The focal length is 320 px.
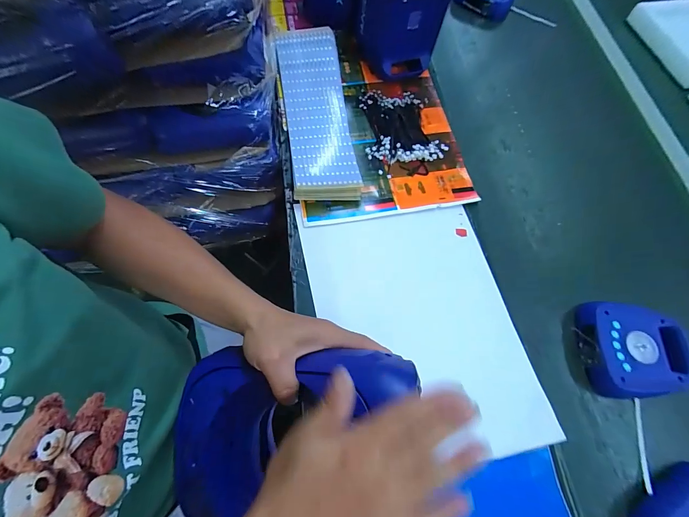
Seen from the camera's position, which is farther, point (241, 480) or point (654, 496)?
point (654, 496)

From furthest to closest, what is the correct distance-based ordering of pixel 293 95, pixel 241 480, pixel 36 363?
pixel 293 95 > pixel 241 480 > pixel 36 363

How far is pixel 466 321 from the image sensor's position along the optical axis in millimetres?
604

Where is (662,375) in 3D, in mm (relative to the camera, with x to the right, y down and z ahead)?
(516, 190, 520)

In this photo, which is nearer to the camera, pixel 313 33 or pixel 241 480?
pixel 241 480

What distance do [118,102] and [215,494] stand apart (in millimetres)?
599

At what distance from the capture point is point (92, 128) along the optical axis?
56.4cm

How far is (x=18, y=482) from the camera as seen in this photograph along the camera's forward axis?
0.178 metres

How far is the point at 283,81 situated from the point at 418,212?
426 millimetres

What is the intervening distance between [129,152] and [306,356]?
0.569 m

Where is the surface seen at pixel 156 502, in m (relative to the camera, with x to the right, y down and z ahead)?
(-0.166, 0.216, 0.284)

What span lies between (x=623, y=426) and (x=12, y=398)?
73.8cm

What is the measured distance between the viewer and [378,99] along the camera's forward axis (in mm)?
733

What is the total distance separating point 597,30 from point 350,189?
804 millimetres

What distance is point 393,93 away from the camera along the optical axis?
0.755 metres

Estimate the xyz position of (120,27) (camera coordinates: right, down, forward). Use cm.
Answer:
(-30.7, -31.6, 43.9)

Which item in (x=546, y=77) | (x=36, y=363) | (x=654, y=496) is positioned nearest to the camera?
(x=36, y=363)

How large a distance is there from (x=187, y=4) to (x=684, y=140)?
118.8 cm

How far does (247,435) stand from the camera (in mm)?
289

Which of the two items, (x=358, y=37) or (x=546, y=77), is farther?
(x=546, y=77)

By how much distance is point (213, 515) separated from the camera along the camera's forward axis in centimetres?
28.2

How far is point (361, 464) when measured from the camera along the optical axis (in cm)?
20.1

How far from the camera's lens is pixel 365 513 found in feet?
0.633
